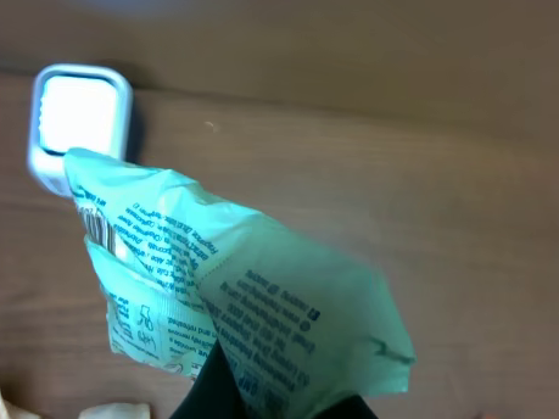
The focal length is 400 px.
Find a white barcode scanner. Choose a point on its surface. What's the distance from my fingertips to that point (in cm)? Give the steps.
Where the fingertips would meet: at (286, 343), depth ≈ 9.5 cm
White barcode scanner: at (80, 98), depth ≈ 40.0 cm
Forward = object depth - fingertip depth = 40.0 - 9.5 = 30.5 cm
Right of the fingertips ≈ -21.0 cm
Down from the fingertips ≈ -13.7 cm
Total distance = √(forward² + right² + down²) = √(30.5² + (-21.0)² + (-13.7)²) = 39.5 cm
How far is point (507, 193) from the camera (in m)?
0.48
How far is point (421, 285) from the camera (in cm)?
43.0
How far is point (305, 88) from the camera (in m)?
0.43
